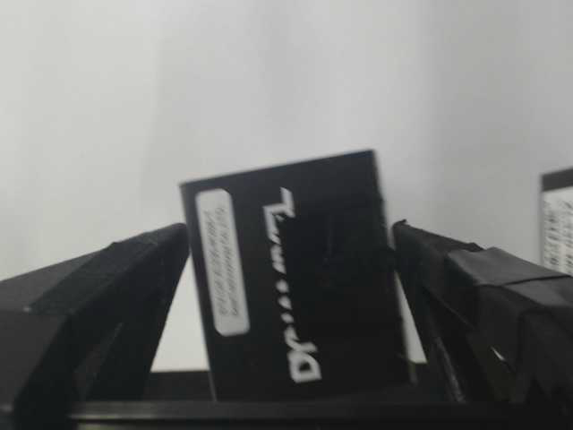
Camera-to-pixel 209,227 range, in m?
Pixel 209,227 sits about 0.148 m away.

At what distance from the camera does the box at 295,279 appear, in m?
The depth is 0.147 m.

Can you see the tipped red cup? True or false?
False.

